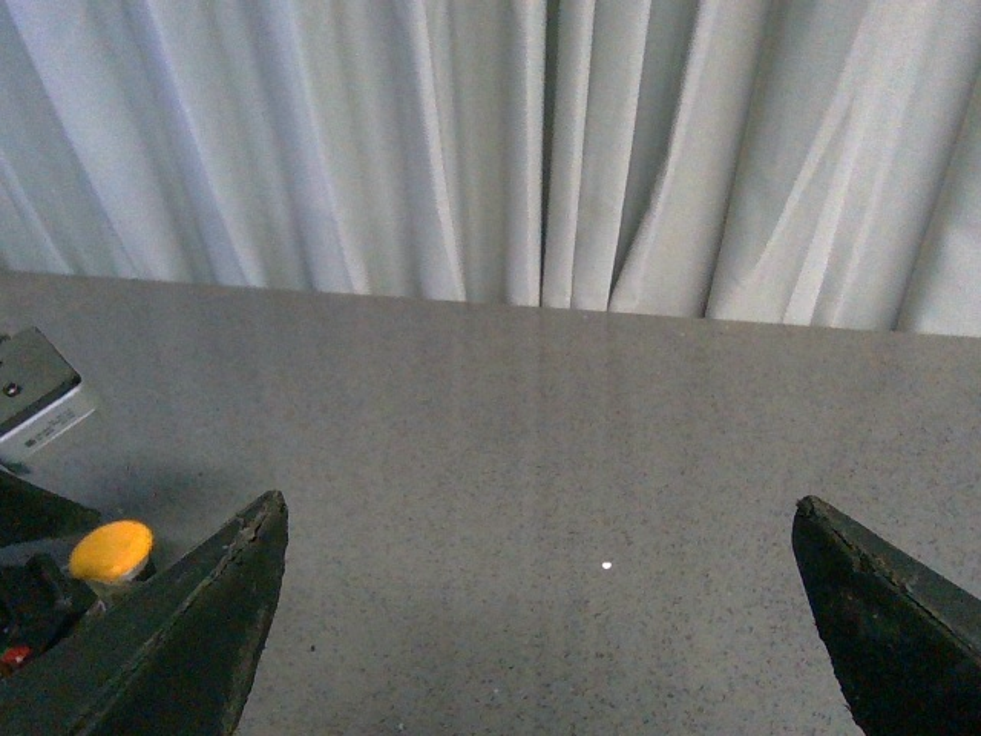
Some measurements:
Query: How far do the fingertips need to slide left or right to match up with the yellow button?
Result: left 0.201 m
Query: how far is the yellow button in front of gripper along the direction its pointing
Result: 0.148 m
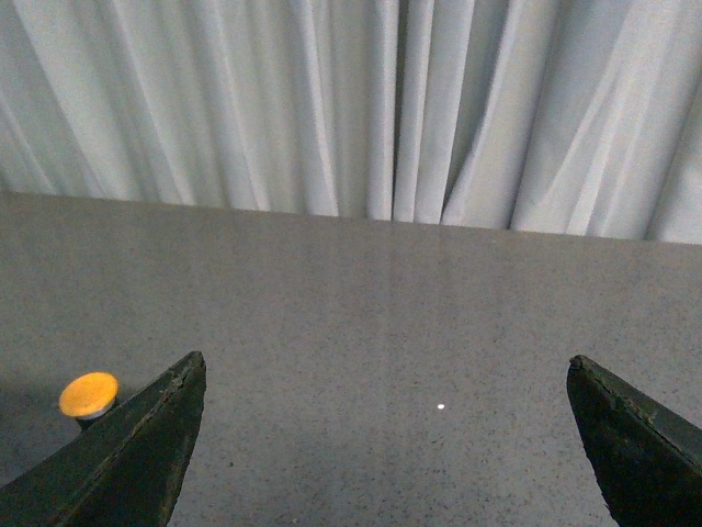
Query: How far do the fingertips need to slide left or right to match up with the yellow button?
Result: left 0.195 m
Query: how far is the yellow button in front of gripper along the direction its pointing
Result: 0.148 m
